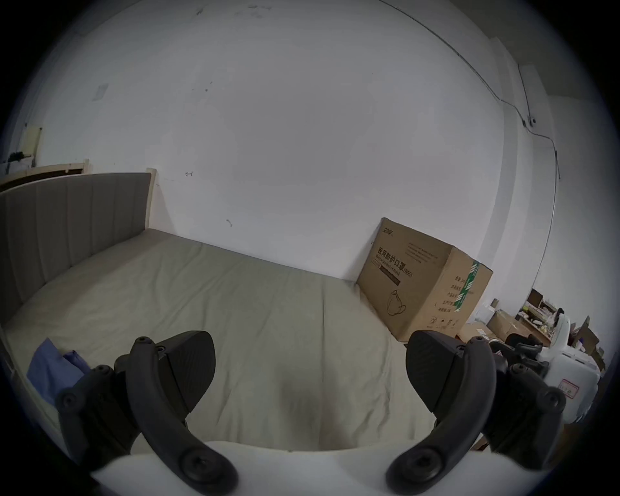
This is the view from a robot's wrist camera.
[request] Of the spot at pixel x=261, y=167 and the spot at pixel x=267, y=260, which sits deeper in the scene? Tell me briefly.
[reply] The spot at pixel x=267, y=260 sits farther back.
[request] How far off is the spot at pixel x=319, y=407 from the spot at pixel x=261, y=167? Tell me briefly.
[reply] It comes to 109.4 cm.
[request] Quick one: depth of the spot at pixel x=319, y=407? Tell me briefly.
[reply] That's 34.7 cm.
